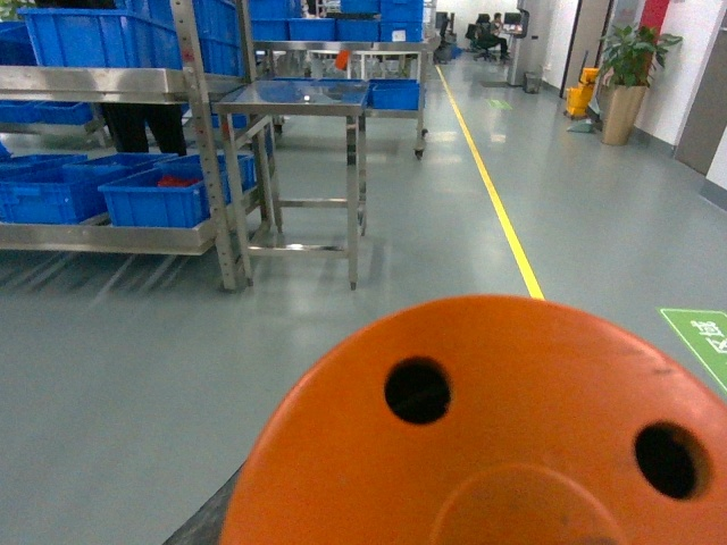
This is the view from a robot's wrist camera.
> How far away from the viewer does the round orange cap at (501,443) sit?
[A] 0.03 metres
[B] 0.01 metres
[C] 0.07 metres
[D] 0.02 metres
C
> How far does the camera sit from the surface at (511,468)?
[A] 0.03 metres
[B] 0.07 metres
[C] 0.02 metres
B
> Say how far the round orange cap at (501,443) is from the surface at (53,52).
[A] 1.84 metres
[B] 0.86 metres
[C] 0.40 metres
A
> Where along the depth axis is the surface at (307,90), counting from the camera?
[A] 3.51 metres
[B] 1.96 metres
B
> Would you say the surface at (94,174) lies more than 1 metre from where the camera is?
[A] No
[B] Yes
B
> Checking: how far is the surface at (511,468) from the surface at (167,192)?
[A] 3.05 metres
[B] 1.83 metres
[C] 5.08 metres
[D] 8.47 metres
B
